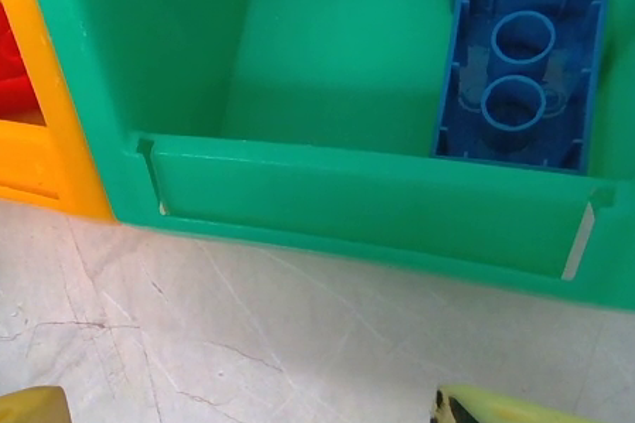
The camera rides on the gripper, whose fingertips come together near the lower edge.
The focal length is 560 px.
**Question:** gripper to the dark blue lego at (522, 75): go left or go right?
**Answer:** Right.

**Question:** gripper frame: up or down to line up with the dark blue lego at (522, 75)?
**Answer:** Up.

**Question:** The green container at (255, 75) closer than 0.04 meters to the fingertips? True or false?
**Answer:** False.

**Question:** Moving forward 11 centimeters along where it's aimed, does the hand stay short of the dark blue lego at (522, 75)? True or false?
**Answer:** False.

